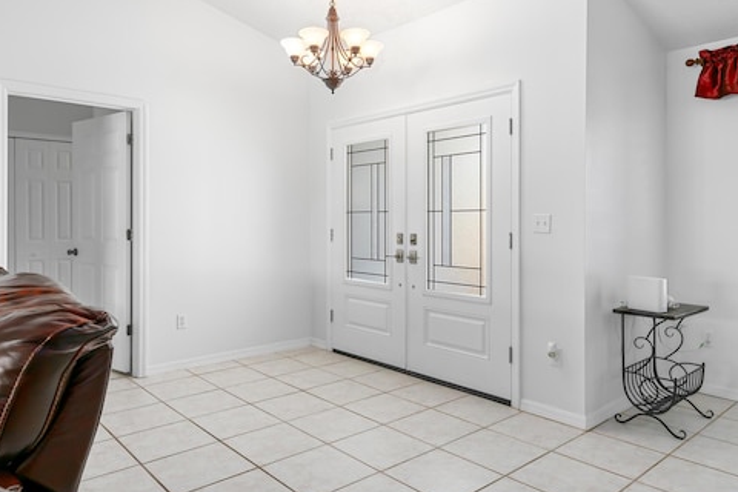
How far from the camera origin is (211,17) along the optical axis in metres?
4.59

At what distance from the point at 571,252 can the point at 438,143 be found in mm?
1310

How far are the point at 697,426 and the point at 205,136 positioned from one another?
4073 mm

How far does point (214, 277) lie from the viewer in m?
4.74

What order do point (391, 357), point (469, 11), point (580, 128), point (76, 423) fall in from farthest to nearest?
point (391, 357) → point (469, 11) → point (580, 128) → point (76, 423)

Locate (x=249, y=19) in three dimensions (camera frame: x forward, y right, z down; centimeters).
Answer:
(471, -102, -195)

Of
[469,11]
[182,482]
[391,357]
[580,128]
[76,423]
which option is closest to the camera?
[76,423]

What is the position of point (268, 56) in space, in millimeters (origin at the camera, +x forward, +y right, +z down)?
(4984, -914, -1726)

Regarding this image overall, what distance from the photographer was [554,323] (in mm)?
3519

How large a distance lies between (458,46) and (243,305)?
2.80 metres

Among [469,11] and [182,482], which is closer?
[182,482]

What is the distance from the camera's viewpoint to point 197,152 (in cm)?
459

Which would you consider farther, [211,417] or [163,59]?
[163,59]

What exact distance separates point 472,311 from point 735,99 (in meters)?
2.29

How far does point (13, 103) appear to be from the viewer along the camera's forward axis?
542cm

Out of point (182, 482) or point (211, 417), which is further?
point (211, 417)

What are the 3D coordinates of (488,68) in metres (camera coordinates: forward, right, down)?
(3.79, 0.82, -1.22)

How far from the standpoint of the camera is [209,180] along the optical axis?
467 cm

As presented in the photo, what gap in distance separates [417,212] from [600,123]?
1.47 meters

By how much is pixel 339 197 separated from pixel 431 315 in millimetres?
1450

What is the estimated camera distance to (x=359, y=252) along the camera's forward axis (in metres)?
4.89

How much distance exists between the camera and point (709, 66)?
380 centimetres

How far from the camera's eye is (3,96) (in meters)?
3.63
